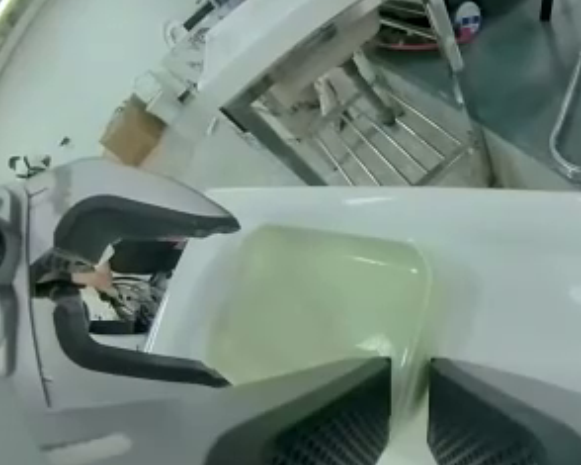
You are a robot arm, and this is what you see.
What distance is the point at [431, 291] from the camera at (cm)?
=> 10.8
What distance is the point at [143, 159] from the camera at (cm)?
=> 395.0
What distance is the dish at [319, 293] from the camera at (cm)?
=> 14.1
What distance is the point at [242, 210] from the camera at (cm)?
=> 20.3
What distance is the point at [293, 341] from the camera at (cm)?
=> 14.5
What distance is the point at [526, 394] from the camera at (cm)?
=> 5.8
